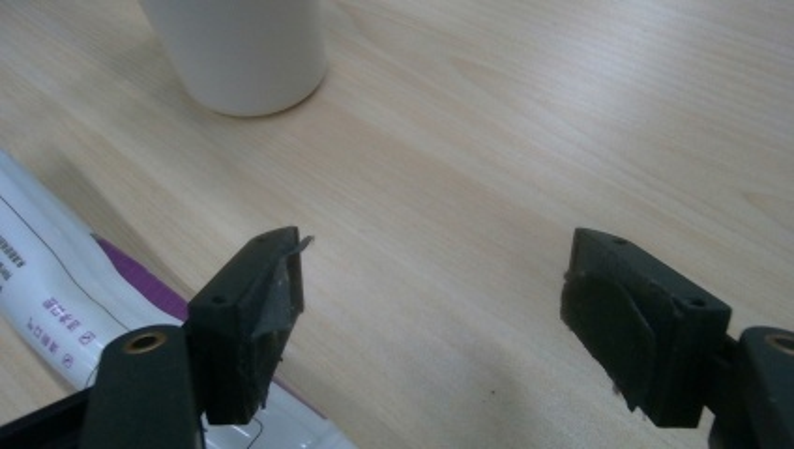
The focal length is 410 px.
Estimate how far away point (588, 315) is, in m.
0.09
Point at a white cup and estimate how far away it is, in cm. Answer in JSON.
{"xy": [244, 43], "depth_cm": 16.0}
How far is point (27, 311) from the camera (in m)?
0.11
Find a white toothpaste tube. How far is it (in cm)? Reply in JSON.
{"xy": [81, 294], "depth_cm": 11.4}
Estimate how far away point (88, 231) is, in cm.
13.6
